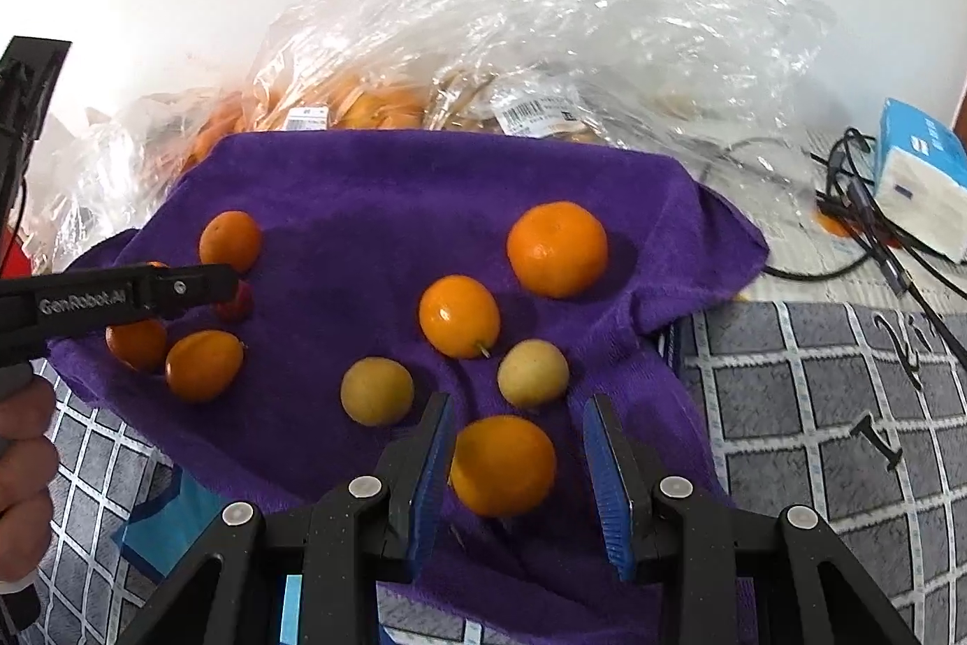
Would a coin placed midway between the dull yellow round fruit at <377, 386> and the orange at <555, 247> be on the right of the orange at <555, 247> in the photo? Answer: no
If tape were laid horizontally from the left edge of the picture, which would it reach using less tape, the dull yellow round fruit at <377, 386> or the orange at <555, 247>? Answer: the dull yellow round fruit
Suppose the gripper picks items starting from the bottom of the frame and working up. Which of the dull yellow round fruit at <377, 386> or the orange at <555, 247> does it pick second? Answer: the orange
